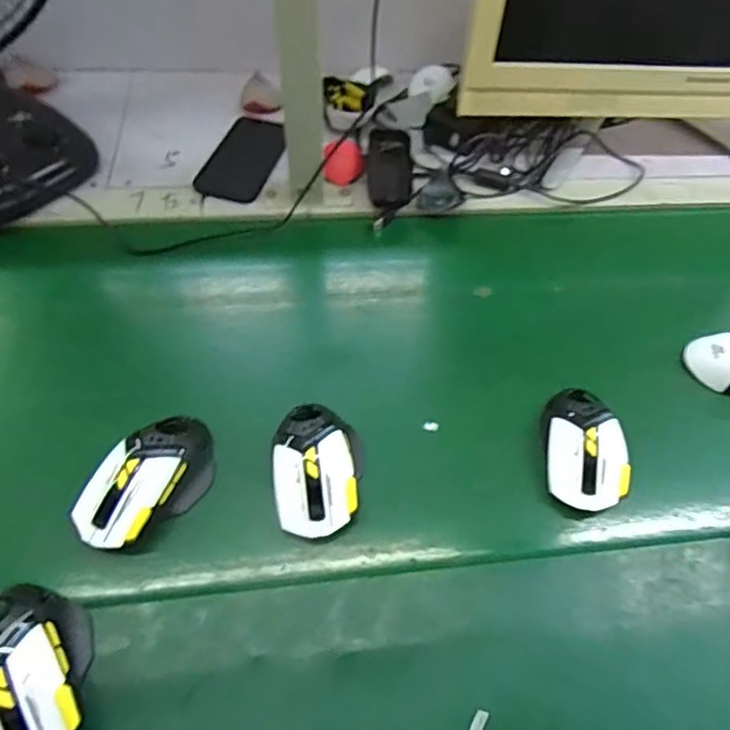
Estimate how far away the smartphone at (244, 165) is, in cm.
69.9
